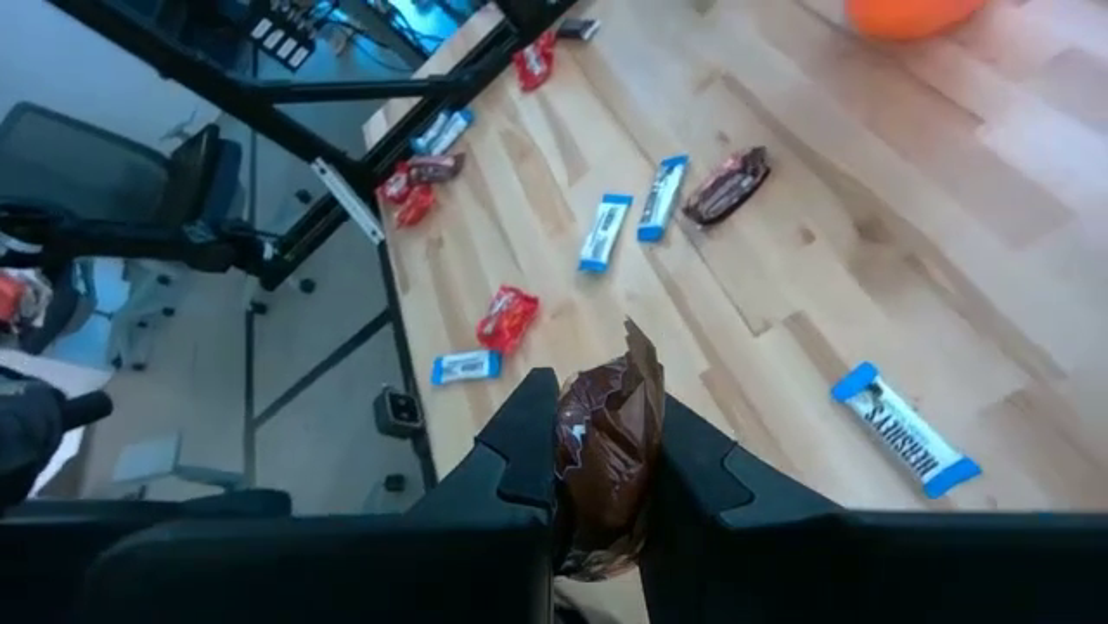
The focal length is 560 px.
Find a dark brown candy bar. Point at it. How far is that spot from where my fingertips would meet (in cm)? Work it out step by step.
Where the fingertips would meet: pixel (605, 404), depth ≈ 10.9 cm
Dark brown candy bar: pixel (733, 182), depth ≈ 51.1 cm
Forward = object depth − fingertip depth = 51.1 − 10.9 = 40.2 cm
Right of the fingertips ≈ 15.6 cm
Down from the fingertips ≈ -13.2 cm
Distance = √(forward² + right² + down²) = √(40.2² + 15.6² + (-13.2)²) = 45.1 cm
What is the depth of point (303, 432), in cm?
228.3
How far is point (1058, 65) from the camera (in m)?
0.41
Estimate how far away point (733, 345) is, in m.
0.48
